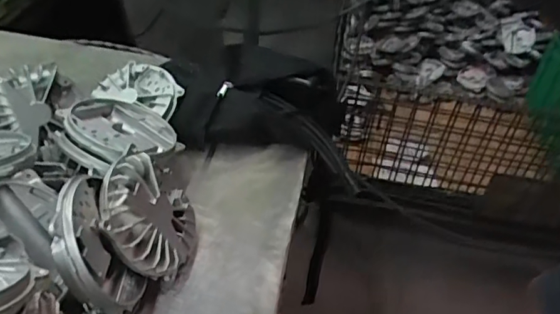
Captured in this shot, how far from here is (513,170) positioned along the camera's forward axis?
1415 mm

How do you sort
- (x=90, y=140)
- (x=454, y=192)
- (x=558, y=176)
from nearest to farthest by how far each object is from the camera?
(x=90, y=140) < (x=558, y=176) < (x=454, y=192)

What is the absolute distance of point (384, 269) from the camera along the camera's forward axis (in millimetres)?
1602

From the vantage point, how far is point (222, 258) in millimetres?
476

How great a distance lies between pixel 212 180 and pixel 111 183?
163 mm

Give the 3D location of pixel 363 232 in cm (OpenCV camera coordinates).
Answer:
(27.3, 24.6, 162.1)

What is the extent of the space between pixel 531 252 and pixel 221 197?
1.29 m

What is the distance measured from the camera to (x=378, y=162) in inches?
61.13

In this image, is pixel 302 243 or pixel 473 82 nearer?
pixel 302 243

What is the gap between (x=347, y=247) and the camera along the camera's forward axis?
5.233 ft

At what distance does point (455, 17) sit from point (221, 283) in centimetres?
202.6

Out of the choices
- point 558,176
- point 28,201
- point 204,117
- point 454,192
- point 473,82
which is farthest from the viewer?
point 473,82

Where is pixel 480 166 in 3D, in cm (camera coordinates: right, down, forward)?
(57.9, 2.6, 143.8)

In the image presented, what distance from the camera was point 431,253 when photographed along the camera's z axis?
5.200 feet

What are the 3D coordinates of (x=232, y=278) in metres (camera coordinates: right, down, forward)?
(-0.044, 0.112, 0.460)

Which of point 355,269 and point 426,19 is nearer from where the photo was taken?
point 355,269

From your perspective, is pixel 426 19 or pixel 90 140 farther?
pixel 426 19

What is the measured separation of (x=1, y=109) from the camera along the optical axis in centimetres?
50.7

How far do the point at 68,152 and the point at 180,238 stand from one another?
0.418 ft

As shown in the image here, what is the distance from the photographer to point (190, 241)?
0.47m

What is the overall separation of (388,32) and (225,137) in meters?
1.69

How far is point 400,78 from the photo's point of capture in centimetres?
203.0

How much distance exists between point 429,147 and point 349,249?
0.41 metres
